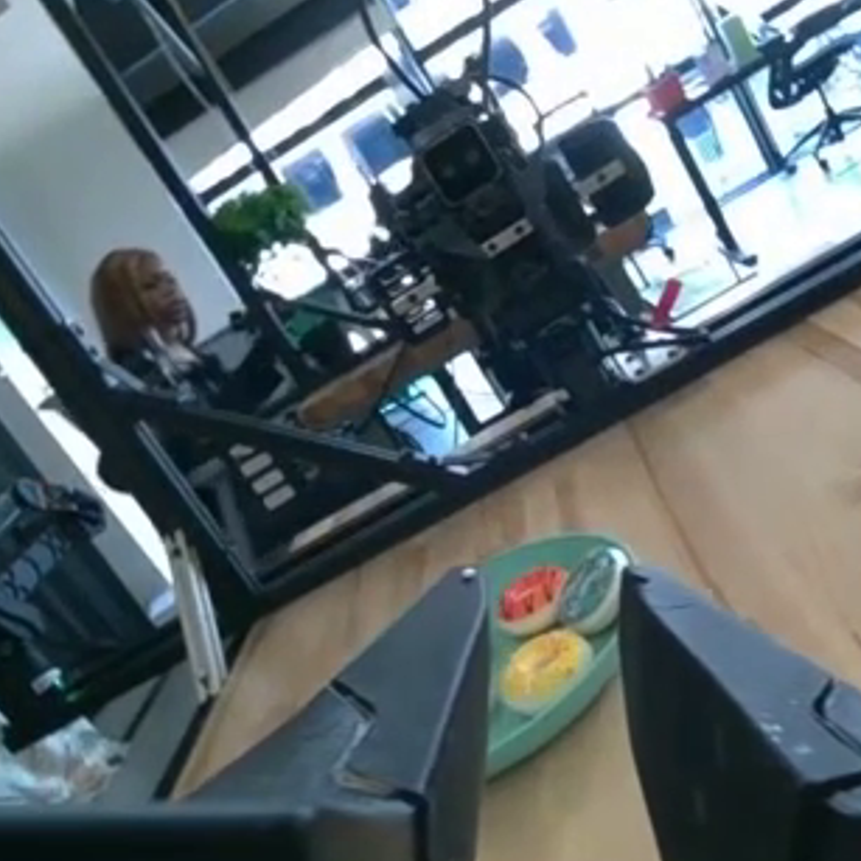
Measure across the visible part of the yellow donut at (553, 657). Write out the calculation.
Physical size ≈ 5.0 cm
Edges: (509, 705), (580, 633)
Size in the image = sqrt((580 - 509)^2 + (705 - 633)^2) = 101 px
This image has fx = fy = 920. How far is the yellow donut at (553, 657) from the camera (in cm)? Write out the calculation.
Distance = focal length * physical size / size in the image = 920 * 5.0 / 101 = 45.5 cm
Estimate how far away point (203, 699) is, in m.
0.713
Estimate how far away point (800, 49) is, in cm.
363.7
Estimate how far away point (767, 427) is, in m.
0.593
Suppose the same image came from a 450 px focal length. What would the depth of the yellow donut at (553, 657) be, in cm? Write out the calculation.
Distance = focal length * physical size / size in the image = 450 * 5.0 / 101 = 22.3 cm
